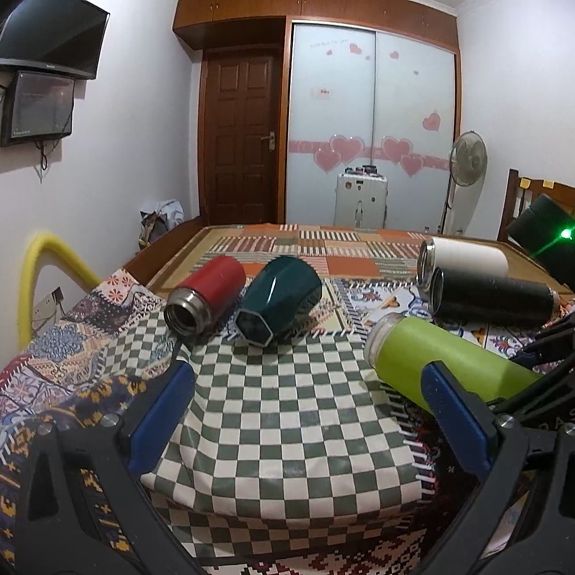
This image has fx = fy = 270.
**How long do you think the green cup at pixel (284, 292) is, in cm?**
10.1 cm.

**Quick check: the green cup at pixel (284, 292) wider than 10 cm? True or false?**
False.

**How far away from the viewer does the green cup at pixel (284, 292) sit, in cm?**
25.7 cm.

